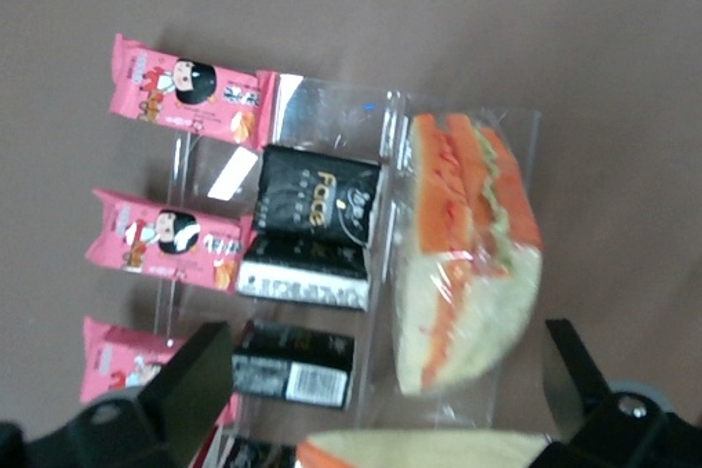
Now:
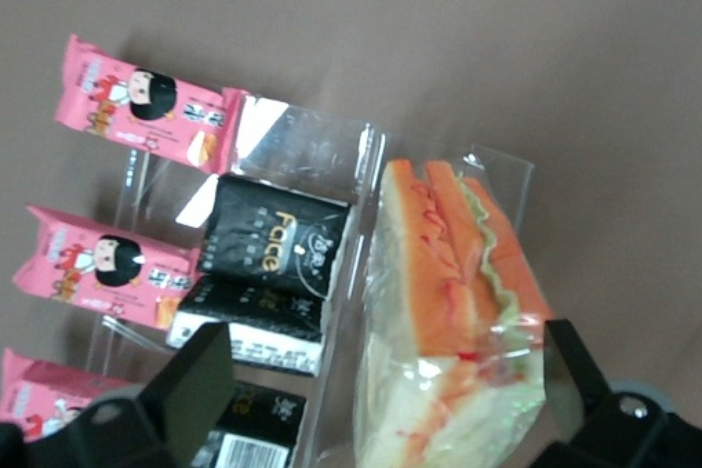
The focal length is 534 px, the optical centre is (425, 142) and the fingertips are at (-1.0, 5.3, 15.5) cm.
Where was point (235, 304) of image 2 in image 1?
[290, 254]
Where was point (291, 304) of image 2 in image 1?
[337, 252]
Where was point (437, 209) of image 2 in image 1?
[453, 150]
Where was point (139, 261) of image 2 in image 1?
[196, 230]
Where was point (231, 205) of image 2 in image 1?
[278, 169]
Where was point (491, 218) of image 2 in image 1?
[499, 158]
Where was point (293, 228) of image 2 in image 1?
[333, 186]
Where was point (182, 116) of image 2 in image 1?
[223, 98]
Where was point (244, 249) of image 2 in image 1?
[293, 207]
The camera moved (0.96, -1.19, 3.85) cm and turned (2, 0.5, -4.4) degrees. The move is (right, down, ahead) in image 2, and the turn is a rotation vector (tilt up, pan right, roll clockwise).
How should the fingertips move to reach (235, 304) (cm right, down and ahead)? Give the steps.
Match in image 1: (290, 254)
Lens distortion: small
Corrected for the turn = (290, 254) rotated by (-2, -0.5, 4.4) degrees = (275, 263)
Parallax in y = 263 − 304 = -41 px
Pixels from centre = 263 − 142 = 121 px
Depth = (focal length × move down − pixels from centre × move ahead) ÷ parallax = (534 × (-1.19) − 121 × 3.85) ÷ (-41) = (-635.46 − 465.85) ÷ (-41) = -1101.31 ÷ (-41) = 26.9 cm
Right of the camera = (x − centre x) × depth ÷ focal length = (235 − 425) × 26.9 ÷ 534 = -9.6 cm
Down from the camera = (y − centre y) × depth ÷ focal length = (304 − 142) × 26.9 ÷ 534 = 8.2 cm
Offset = (right, down, depth) − fingertips = (-9.6, 8.2, 26.9) − (-1.0, 5.3, 15.5) = (-8.6, 2.9, 11.4) cm
Between the fingers? no
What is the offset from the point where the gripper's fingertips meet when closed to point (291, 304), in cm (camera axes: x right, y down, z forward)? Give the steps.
Match in image 1: (337, 252)
Lens distortion: small
Corrected for the turn = (337, 252) rotated by (-2, -0.5, 4.4) degrees = (323, 264)
Parallax in y = 264 − 304 = -40 px
Pixels from centre = 264 − 142 = 122 px
Depth = (focal length × move down − pixels from centre × move ahead) ÷ parallax = (534 × (-1.19) − 122 × 3.85) ÷ (-40) = (-635.46 − 469.7) ÷ (-40) = -1105.16 ÷ (-40) = 27.6 cm
Right of the camera = (x − centre x) × depth ÷ focal length = (291 − 425) × 27.6 ÷ 534 = -6.9 cm
Down from the camera = (y − centre y) × depth ÷ focal length = (304 − 142) × 27.6 ÷ 534 = 8.4 cm
Offset = (right, down, depth) − fingertips = (-6.9, 8.4, 27.6) − (-1.0, 5.3, 15.5) = (-5.9, 3.1, 12.1) cm
Between the fingers? no
